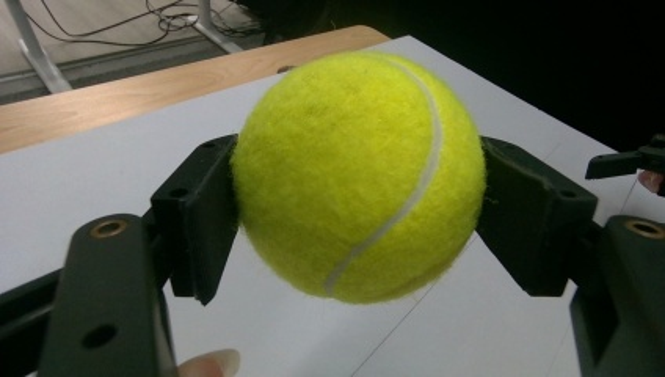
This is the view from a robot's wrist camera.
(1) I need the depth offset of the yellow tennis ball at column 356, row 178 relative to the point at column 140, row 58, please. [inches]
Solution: -62.8 in
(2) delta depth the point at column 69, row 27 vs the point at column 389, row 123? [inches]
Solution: 65.1 in
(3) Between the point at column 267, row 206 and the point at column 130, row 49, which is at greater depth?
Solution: the point at column 130, row 49
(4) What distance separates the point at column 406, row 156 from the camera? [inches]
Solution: 3.0 in
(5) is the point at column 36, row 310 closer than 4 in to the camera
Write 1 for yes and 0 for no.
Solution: 1
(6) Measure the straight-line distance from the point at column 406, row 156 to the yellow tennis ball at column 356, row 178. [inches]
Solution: 0.5 in
